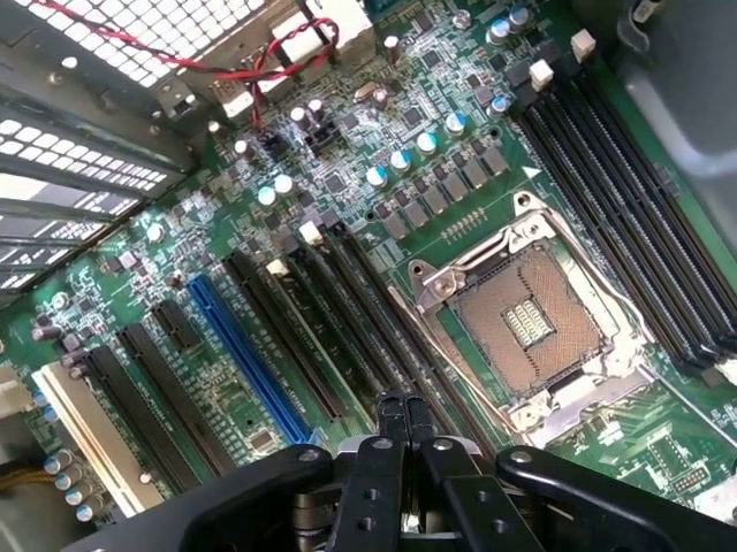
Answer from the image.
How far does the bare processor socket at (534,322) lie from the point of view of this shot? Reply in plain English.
Around 20.4 cm.
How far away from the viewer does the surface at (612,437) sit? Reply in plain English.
Estimated at 20.5 cm.
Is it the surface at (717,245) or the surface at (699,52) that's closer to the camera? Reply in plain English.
Going with the surface at (699,52).
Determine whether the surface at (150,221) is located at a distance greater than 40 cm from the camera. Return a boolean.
false
